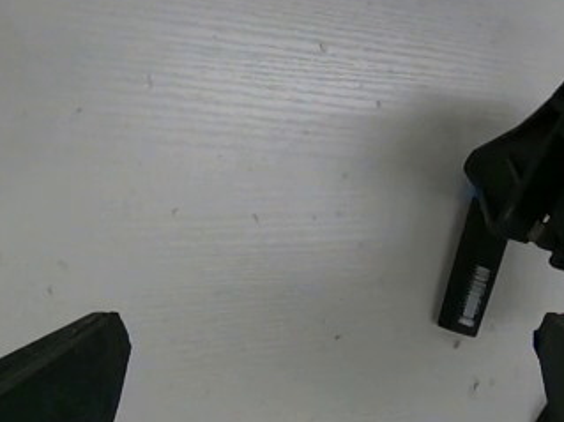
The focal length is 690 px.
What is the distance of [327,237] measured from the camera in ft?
1.15

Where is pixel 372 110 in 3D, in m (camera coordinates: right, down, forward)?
(0.047, -0.052, 0.361)

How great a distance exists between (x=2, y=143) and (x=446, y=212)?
218mm

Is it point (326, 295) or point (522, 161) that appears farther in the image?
point (326, 295)

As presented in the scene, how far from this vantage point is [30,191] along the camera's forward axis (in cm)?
31.3

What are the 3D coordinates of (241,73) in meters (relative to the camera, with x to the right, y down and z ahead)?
(-0.019, -0.066, 0.343)

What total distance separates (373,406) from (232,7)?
212 millimetres

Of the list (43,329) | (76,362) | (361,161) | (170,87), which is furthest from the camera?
(361,161)

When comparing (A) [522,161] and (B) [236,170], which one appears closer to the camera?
(A) [522,161]

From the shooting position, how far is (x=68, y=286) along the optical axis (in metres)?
0.32

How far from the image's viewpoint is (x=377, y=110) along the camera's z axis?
14.26 inches

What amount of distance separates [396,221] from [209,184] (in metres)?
0.10

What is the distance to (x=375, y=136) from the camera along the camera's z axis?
361 mm

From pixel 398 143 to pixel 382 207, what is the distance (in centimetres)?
3.5

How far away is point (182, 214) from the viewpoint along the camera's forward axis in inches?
13.02

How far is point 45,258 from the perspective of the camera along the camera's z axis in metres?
0.31

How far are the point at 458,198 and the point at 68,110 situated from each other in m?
0.20

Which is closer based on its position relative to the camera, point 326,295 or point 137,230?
point 137,230

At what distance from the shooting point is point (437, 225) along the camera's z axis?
36.9 cm

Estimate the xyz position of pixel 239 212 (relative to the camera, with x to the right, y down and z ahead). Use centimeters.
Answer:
(-2.0, 0.1, 33.8)

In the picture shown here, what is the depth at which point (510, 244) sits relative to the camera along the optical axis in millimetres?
381

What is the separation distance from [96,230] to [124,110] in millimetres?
56

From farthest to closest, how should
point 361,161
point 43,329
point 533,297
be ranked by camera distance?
point 533,297 > point 361,161 > point 43,329
